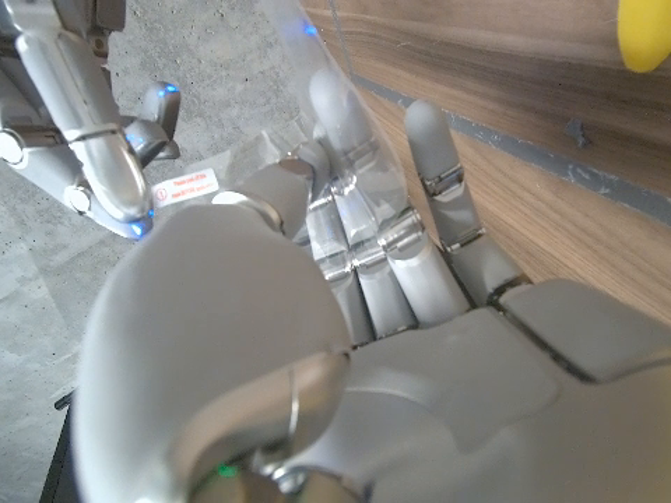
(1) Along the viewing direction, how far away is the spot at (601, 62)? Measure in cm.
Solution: 17.7 cm.
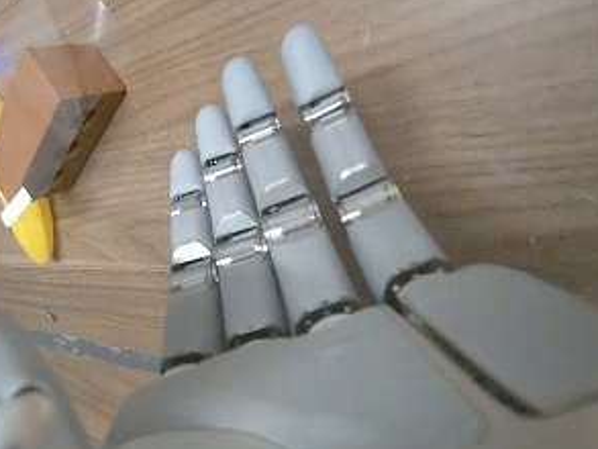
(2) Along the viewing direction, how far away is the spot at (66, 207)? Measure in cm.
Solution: 33.7 cm.
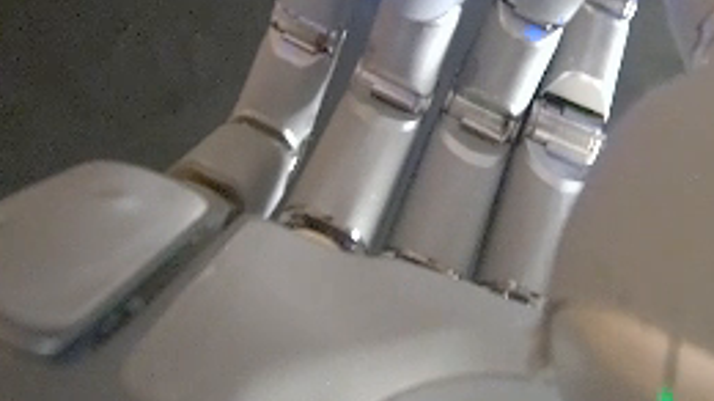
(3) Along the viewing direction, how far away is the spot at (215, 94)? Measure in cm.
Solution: 52.4 cm.
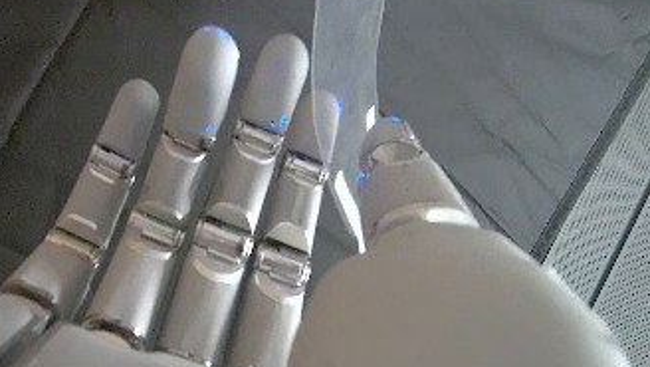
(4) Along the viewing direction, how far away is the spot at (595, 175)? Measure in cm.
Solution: 88.9 cm.
